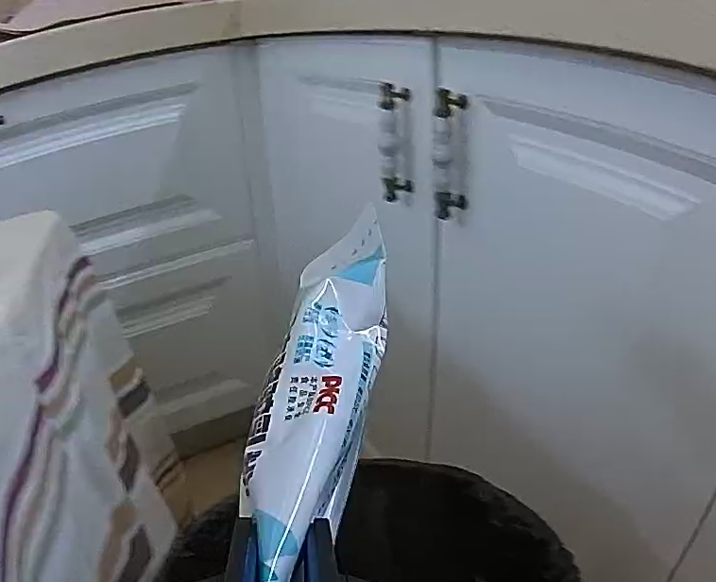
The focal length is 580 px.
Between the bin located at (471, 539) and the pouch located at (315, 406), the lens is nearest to the pouch.
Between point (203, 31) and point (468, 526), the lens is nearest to point (468, 526).
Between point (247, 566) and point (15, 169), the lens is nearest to point (247, 566).
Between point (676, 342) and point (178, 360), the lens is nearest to point (676, 342).
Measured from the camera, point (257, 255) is 0.933 m away.
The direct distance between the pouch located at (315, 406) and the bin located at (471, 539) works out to 0.314 m.
